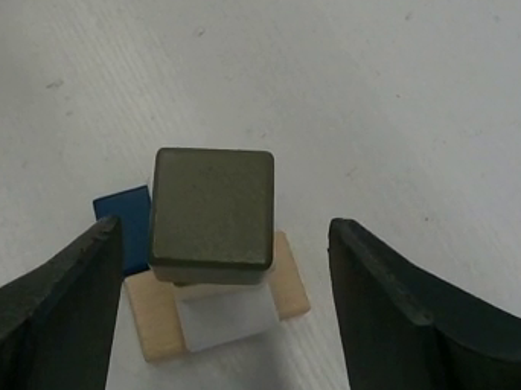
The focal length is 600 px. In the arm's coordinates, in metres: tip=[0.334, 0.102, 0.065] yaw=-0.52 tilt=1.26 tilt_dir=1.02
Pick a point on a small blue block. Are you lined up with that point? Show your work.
Small blue block: at (136, 215)
Where the gripper would land, going straight down: (232, 217)
Gap right in the image: about -0.030 m
Gap up in the image: about 0.018 m
Image right, in the arm's axes = (cos(yaw), sin(yaw)) = (cos(-0.52), sin(-0.52)) = (0.868, -0.497)
Image up, in the arm's axes = (-sin(yaw), cos(yaw)) = (0.497, 0.868)
Move = gap right * image right + gap up * image up = -0.030 * (0.868, -0.497) + 0.018 * (0.497, 0.868) = (-0.017, 0.031) m
Target = tip + move = (0.334, 0.102) + (-0.017, 0.031) = (0.317, 0.133) m
Length of the move = sqrt((-0.017)^2 + 0.031^2) = 0.035 m
Lined up (within 0.02 m)? 0.035 >= 0.02, so no
